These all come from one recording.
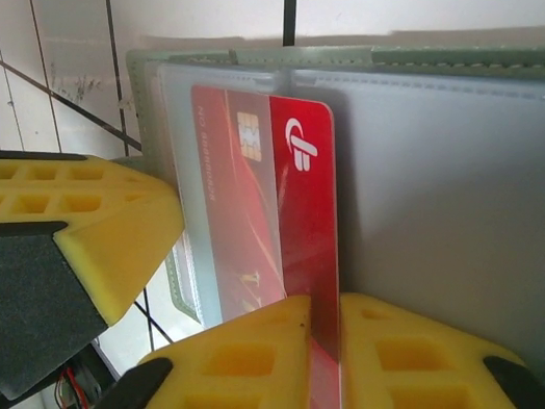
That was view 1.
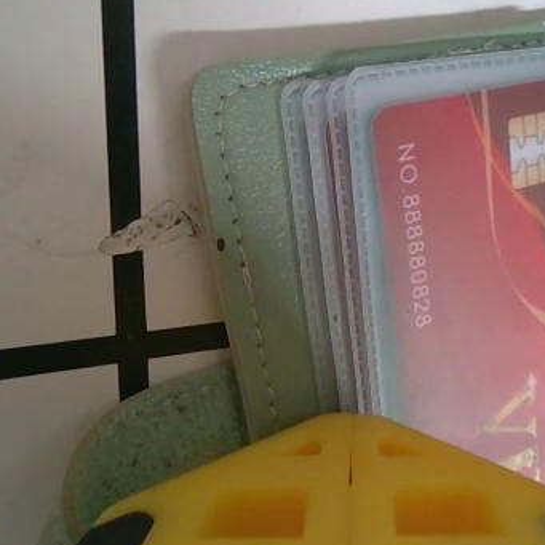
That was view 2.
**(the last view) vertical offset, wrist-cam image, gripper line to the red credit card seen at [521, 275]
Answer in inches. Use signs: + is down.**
-0.7

